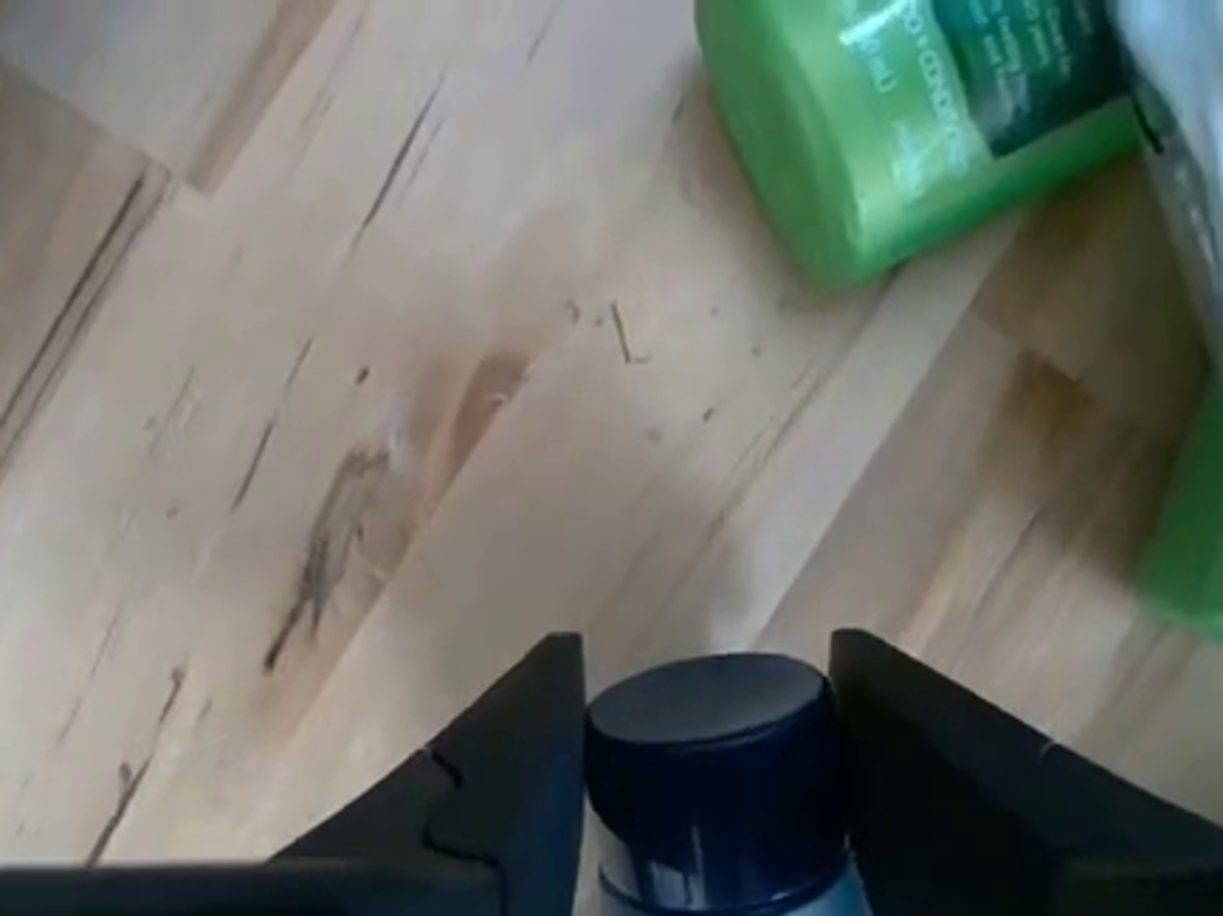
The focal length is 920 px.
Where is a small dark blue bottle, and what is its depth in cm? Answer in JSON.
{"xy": [736, 914], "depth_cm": 8.5}
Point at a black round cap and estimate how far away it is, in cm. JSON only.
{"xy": [711, 745], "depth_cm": 8.6}
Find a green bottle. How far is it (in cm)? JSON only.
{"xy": [917, 111], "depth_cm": 9.5}
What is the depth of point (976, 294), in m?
0.123
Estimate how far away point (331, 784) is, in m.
0.120
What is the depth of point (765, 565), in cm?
12.3
